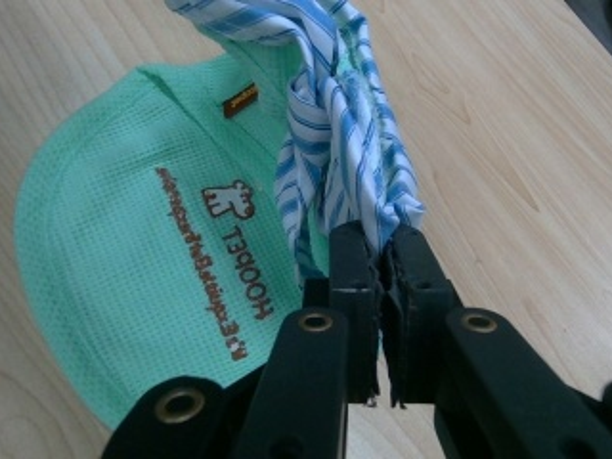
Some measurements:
Measured point to point, the green pouch at <125, 238> and pixel <440, 71> are 22 centimetres apart.
The distance separating pixel <547, 196> and pixel <555, 173> is roughly 2 centimetres.
Pixel <77, 190> sits 19 centimetres from the camera.
